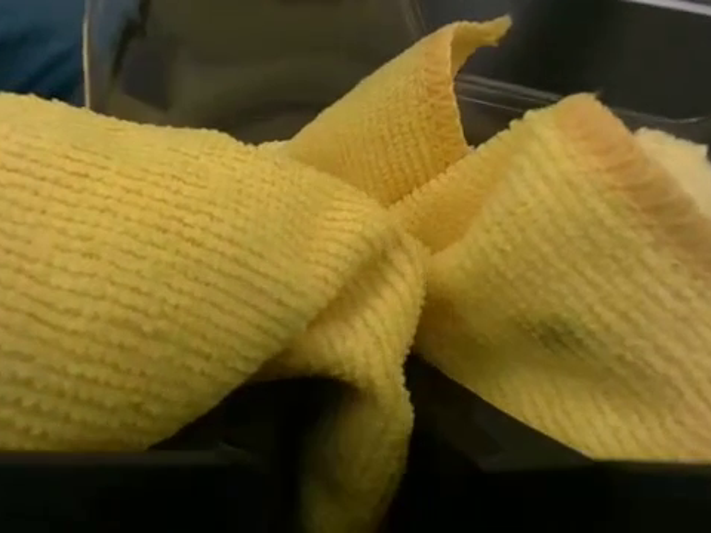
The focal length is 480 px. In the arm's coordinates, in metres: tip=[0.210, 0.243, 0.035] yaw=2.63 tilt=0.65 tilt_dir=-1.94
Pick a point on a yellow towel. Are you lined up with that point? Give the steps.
Yellow towel: at (83, 267)
Where the gripper would land, going straight down: (334, 350)
Gap right in the picture ≈ -0.029 m
Gap up in the picture ≈ 0.003 m
Picture right, in the arm's axes = (cos(yaw), sin(yaw)) = (cos(2.63), sin(2.63)) = (-0.872, 0.490)
Picture up, in the arm's axes = (-sin(yaw), cos(yaw)) = (-0.490, -0.872)
Move = gap right × picture right + gap up × picture up = -0.029 × (-0.872, 0.490) + 0.003 × (-0.490, -0.872) = (0.024, -0.017) m
New position = tip + move = (0.210, 0.243) + (0.024, -0.017) = (0.234, 0.226) m
Distance to move = √(0.024² + (-0.017)²) = 0.029 m
Lined up (within 0.02 m)? 0.029 ≥ 0.02, so no
